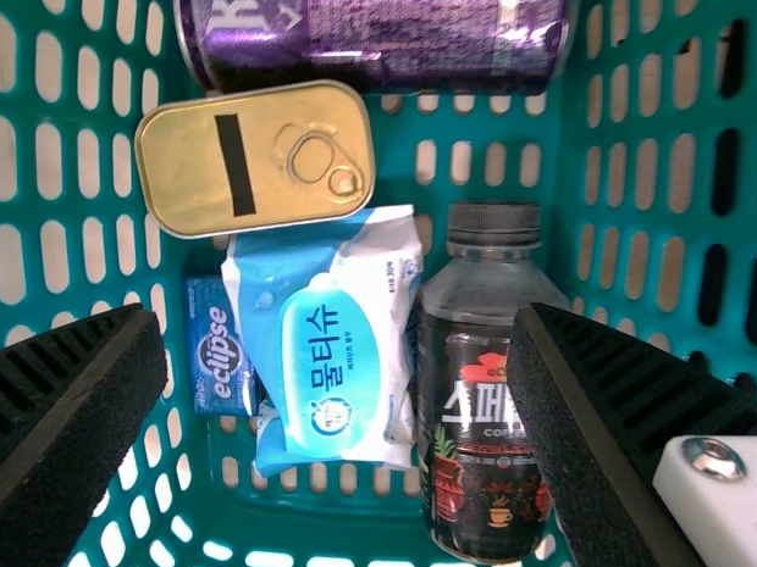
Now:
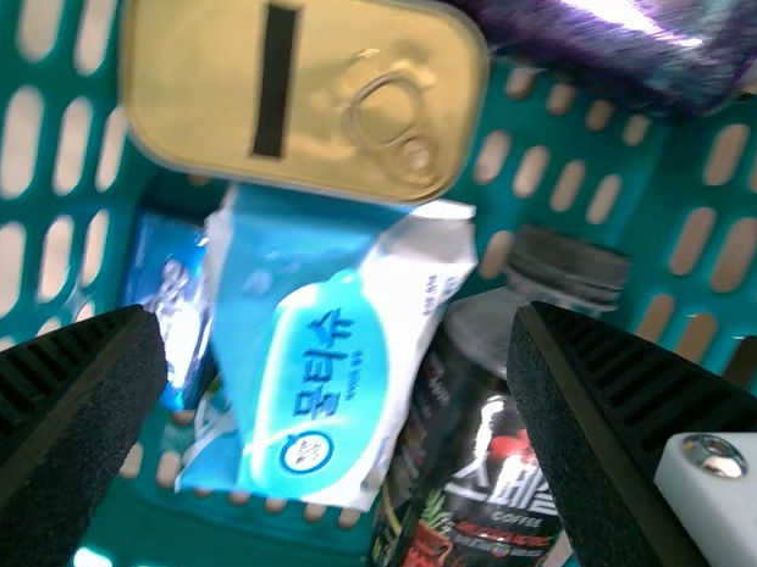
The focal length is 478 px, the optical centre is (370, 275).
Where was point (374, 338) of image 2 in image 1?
[356, 319]
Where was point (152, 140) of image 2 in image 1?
[169, 227]
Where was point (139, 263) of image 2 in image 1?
[192, 315]
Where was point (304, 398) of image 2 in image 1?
[316, 374]
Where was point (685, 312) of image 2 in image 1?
[600, 232]
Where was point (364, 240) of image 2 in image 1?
[329, 251]
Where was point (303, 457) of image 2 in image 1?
[330, 420]
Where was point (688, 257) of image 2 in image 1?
[593, 188]
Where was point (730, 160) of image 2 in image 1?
[598, 103]
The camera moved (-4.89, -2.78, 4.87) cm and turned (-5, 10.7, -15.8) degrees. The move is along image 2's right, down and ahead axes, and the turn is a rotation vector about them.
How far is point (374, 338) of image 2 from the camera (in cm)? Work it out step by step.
Same point in image 1: (356, 319)
Lens distortion: small
Without the rotation = (356, 319) rotated by (5, -10.7, 15.8) degrees = (260, 260)
Shift in x = 260 - 374 = -114 px
Pixels from centre = 260 - 370 = -110 px
Depth = (focal length * move right - pixels from centre * move ahead) / shift = (478 * (-4.89) - (-110) * 4.87) / (-114) = (-2337.42 - (-535.7)) / (-114) = -1801.72 / (-114) = 15.8 cm
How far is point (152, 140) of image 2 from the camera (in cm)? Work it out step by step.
Same point in image 1: (169, 227)
Lens distortion: small
Without the rotation = (169, 227) rotated by (5, -10.7, 15.8) degrees = (80, 105)
Shift in x = 80 - 152 = -72 px
Pixels from centre = 80 - 370 = -290 px
Depth = (focal length * move right - pixels from centre * move ahead) / shift = (478 * (-4.89) - (-290) * 4.87) / (-72) = (-2337.42 - (-1412.3)) / (-72) = -925.12 / (-72) = 12.8 cm
